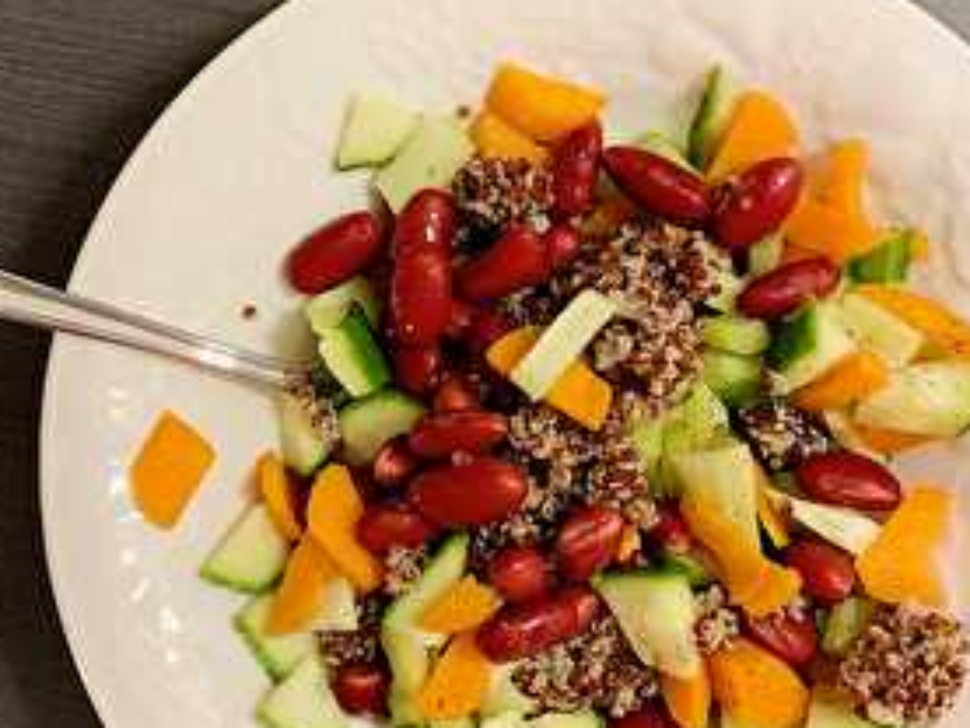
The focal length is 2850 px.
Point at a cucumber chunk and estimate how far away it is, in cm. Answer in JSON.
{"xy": [656, 617], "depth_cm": 50.0}
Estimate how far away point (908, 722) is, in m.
0.499
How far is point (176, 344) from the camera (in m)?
0.511
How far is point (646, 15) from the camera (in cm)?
51.4
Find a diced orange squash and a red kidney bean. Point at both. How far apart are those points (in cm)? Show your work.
Diced orange squash: pixel (341, 526), depth ≈ 51.4 cm
Red kidney bean: pixel (537, 624), depth ≈ 50.1 cm
Gap across the image ≈ 3.8 cm
Depth gap = 51.4 − 50.1 = 1.3 cm
Total distance = √(gap across the image² + depth gap²) = √(3.8² + 1.3²) = 4.0 cm
